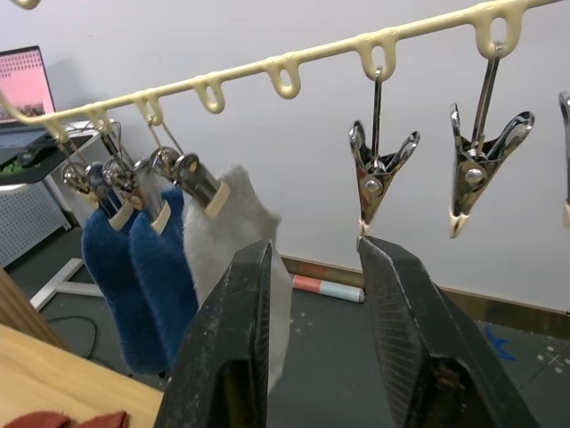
- does the spot at pixel 69,379 exceed 20 centimeters in distance from the camera
= yes
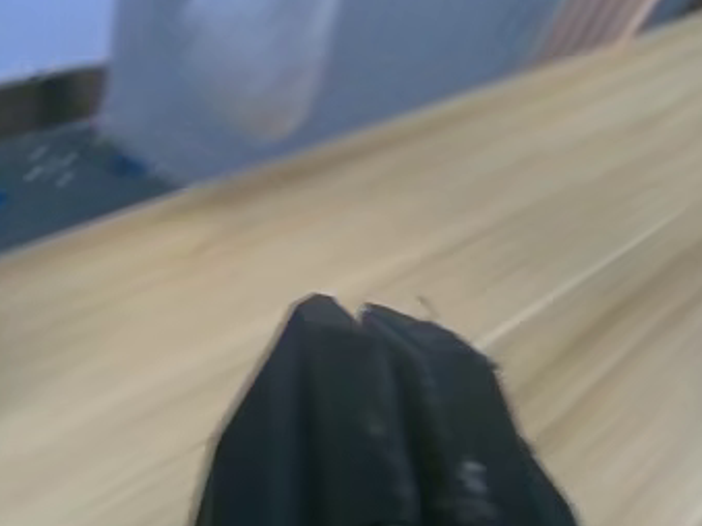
- does the spot at pixel 680,481 exceed 30 centimeters in distance from the camera
= no
